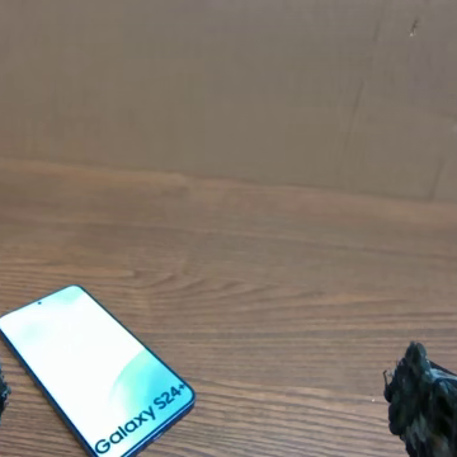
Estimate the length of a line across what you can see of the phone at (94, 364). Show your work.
Actual size ~ 7.2 cm
Opposite edges: (49, 399), (133, 336)
Size in pixels = sqrt((133 - 49)**2 + (399 - 336)**2) = 105 px
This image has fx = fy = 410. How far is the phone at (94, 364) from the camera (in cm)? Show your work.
Distance = focal length * actual size / size in pixels = 410 * 7.2 / 105 = 28.1 cm
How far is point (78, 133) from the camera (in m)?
0.603
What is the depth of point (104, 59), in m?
0.551
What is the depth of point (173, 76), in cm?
55.8
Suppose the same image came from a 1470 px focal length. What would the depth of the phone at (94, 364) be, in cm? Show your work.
Distance = focal length * actual size / size in pixels = 1470 * 7.2 / 105 = 100.8 cm
